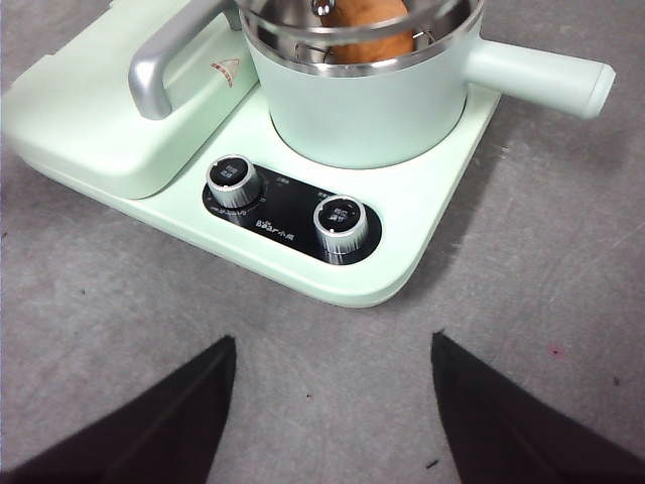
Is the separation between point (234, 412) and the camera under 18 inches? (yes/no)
Yes

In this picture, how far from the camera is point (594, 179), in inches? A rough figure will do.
About 14 inches

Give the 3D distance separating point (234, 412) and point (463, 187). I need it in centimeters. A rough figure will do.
About 25 centimeters

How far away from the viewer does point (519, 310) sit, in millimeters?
About 315 millimeters

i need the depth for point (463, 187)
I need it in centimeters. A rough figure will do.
About 38 centimeters

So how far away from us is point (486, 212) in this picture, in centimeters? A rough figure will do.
About 36 centimeters

